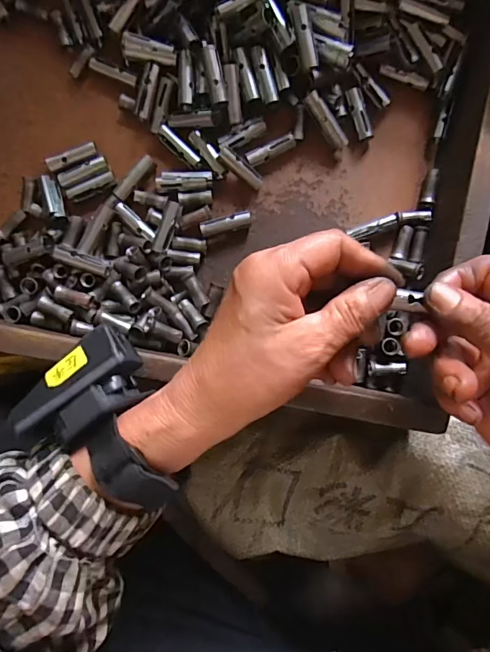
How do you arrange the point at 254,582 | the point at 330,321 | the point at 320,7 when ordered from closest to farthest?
the point at 330,321
the point at 320,7
the point at 254,582

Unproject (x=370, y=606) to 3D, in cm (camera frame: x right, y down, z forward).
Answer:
(15.4, 34.7, 56.0)

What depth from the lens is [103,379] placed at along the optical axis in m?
0.23

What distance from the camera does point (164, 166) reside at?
13.12 inches

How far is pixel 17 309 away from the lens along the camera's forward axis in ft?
1.04

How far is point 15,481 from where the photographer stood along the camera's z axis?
0.24 m

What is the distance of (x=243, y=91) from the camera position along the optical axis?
315mm

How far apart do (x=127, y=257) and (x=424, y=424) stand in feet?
0.73

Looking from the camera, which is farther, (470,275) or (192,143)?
(192,143)

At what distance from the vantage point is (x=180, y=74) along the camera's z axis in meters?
0.32

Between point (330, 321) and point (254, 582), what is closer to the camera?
point (330, 321)

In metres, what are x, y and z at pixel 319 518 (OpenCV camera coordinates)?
(0.055, 0.144, 0.338)

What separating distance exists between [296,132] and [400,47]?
89mm

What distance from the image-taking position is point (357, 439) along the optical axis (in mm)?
338

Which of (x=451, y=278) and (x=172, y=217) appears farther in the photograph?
(x=172, y=217)

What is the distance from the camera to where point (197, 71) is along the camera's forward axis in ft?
1.02

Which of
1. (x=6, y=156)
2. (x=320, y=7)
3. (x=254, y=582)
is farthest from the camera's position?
(x=254, y=582)

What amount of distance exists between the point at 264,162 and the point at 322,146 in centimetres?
4.6

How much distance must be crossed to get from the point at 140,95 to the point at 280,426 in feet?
0.85

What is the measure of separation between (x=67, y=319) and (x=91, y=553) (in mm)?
148

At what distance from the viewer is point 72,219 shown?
0.32 metres

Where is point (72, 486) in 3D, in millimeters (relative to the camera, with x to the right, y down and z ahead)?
(-85, 79, 225)

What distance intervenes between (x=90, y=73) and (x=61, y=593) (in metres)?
0.34
